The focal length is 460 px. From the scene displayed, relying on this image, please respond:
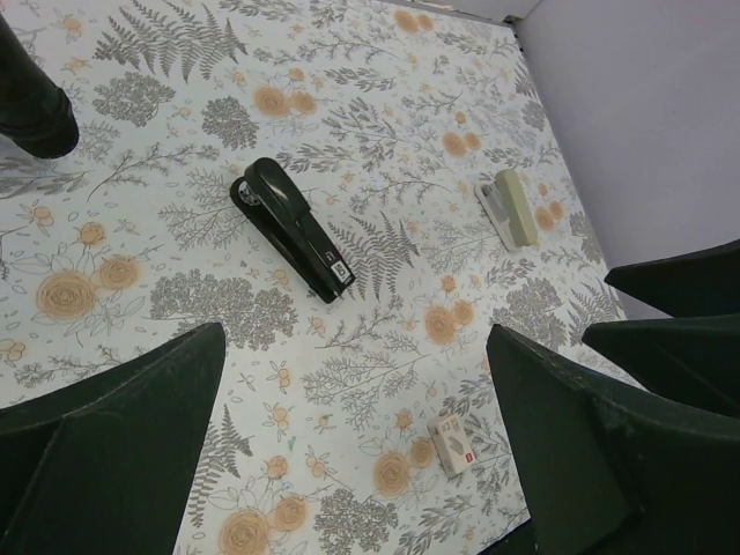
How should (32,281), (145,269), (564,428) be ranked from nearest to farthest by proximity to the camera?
(564,428) < (32,281) < (145,269)

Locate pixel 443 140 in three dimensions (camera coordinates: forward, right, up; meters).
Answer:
(0.622, 0.113, 0.194)

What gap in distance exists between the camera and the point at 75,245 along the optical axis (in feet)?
1.198

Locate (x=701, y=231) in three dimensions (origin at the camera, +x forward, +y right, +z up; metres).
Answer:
(0.650, 0.493, 0.072)

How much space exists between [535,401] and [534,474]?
0.74 inches

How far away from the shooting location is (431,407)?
19.12 inches

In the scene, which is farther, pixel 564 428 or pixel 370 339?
pixel 370 339

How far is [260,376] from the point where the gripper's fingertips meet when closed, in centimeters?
28.0

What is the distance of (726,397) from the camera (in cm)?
20.8

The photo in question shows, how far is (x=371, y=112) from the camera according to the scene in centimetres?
57.0

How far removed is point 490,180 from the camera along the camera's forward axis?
64.5cm

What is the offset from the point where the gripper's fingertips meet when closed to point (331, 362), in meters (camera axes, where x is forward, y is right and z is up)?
(0.295, -0.028, -0.061)

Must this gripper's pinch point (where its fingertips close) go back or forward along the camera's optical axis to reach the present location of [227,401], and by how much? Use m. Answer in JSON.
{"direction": "forward", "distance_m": 0.238}

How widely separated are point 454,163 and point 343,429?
38.4cm

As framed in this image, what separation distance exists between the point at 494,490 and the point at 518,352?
0.437 m

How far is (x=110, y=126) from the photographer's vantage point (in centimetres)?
40.7

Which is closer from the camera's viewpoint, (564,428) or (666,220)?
(564,428)

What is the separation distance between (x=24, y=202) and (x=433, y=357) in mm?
406

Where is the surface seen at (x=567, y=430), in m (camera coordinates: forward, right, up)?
(0.095, 0.044, -0.031)

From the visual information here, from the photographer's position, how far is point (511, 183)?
0.582 m

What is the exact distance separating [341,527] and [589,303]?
0.486m

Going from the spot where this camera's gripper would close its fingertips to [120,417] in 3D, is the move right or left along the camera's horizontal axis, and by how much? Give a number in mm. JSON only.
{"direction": "left", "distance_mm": 45}

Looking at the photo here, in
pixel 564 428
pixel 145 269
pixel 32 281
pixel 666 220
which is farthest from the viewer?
pixel 666 220

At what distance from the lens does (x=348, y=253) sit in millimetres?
491

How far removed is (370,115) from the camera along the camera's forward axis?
1.866 ft

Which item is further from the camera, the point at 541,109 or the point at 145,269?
the point at 541,109

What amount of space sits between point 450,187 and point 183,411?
0.535m
